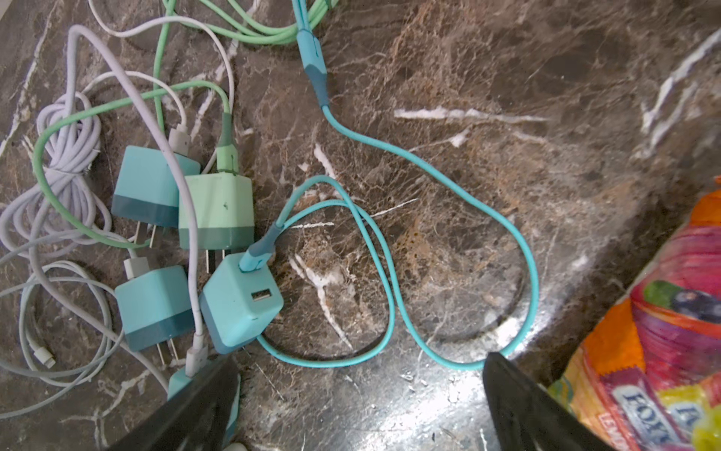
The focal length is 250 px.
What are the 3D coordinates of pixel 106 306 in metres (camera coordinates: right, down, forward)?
(-0.207, 0.064, 0.205)

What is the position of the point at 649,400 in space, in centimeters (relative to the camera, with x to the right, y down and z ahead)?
(12.5, 7.1, 10.8)

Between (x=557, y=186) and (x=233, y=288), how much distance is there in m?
0.189

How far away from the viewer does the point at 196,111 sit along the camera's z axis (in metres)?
0.186

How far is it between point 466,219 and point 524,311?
0.059m

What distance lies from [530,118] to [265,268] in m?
0.176

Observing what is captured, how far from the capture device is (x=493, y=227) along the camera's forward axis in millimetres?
148

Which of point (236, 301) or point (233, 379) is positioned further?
point (236, 301)

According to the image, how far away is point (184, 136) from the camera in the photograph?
0.567ft

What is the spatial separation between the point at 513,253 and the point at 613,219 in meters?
0.052

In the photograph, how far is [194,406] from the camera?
2.83 inches

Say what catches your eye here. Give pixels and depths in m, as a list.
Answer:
- candy bag (655, 332): 0.111 m

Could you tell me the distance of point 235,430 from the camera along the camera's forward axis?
18.9cm

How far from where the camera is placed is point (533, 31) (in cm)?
14.0

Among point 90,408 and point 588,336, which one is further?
point 90,408

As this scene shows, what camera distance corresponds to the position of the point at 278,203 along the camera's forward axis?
176 millimetres

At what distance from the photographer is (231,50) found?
0.179 metres

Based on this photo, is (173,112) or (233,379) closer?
(233,379)
